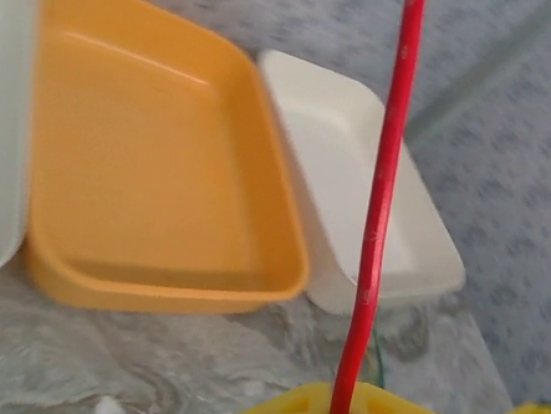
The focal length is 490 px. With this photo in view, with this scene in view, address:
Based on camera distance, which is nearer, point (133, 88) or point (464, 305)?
point (133, 88)

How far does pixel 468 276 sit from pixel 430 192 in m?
0.18

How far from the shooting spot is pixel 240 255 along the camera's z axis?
0.53 m

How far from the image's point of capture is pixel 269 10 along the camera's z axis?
2.113 ft

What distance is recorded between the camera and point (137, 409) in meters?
0.38

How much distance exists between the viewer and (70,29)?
0.55 metres

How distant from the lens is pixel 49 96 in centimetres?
49.5

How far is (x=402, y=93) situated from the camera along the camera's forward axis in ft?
0.24

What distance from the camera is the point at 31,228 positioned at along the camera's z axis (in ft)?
1.12

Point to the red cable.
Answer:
(384, 179)

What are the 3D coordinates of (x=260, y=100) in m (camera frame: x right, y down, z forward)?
(-0.016, -0.126, 0.590)

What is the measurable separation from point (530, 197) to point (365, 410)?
2.623 ft

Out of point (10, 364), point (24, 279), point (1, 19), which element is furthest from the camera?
point (1, 19)

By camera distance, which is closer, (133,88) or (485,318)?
(133,88)

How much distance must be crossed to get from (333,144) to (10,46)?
447mm

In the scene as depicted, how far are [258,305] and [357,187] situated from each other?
0.35 m

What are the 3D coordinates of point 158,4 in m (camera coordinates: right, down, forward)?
(-0.135, -0.237, 0.598)

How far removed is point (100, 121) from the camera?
20.34 inches
